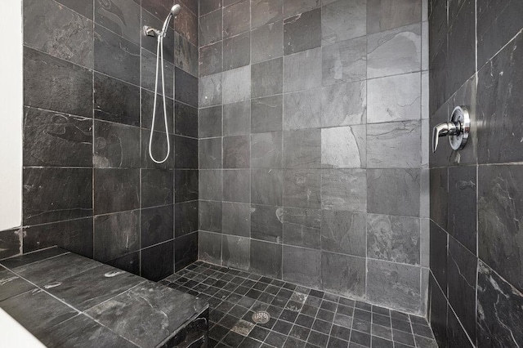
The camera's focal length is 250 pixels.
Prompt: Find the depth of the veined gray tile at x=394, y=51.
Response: 1.31 meters from the camera.

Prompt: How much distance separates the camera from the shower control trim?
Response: About 0.85 meters.

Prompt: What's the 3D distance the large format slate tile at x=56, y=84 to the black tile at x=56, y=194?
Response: Straight line: 0.50 meters.

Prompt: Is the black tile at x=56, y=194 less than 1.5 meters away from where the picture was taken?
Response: yes

